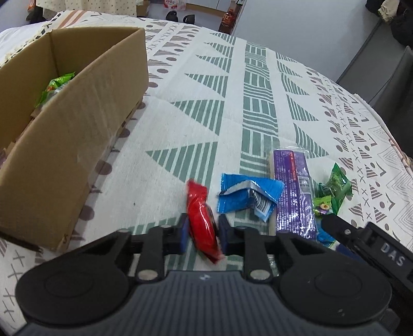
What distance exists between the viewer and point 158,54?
29.7 cm

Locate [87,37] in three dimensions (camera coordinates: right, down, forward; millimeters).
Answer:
(-128, -149, 143)

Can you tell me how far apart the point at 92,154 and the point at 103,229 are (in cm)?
6.4

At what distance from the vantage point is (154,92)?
0.773 ft

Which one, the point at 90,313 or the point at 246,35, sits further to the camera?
the point at 246,35

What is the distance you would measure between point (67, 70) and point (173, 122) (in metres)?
0.17

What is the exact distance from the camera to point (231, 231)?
0.11 m

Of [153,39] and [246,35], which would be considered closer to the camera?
[153,39]

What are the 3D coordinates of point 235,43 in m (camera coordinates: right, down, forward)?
(0.078, -0.320, 0.398)

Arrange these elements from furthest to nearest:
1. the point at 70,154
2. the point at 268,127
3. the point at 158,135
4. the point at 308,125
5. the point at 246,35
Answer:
1. the point at 246,35
2. the point at 308,125
3. the point at 268,127
4. the point at 158,135
5. the point at 70,154

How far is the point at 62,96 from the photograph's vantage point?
0.08 meters

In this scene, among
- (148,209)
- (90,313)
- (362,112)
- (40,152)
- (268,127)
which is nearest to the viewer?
(90,313)

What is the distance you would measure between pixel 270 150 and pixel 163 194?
14.4 centimetres

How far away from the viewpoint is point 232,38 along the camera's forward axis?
0.42 metres

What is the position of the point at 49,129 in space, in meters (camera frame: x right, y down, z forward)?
(-0.083, -0.023, 0.077)

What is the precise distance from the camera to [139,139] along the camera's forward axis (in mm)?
195

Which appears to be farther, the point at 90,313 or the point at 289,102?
the point at 289,102

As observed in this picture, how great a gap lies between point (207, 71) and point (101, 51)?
0.19 meters

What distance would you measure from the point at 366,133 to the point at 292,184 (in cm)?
36.7

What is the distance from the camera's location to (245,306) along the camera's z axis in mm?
45

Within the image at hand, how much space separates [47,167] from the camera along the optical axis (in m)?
0.08

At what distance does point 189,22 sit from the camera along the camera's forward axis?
55.59 inches

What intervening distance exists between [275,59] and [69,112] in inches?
18.69
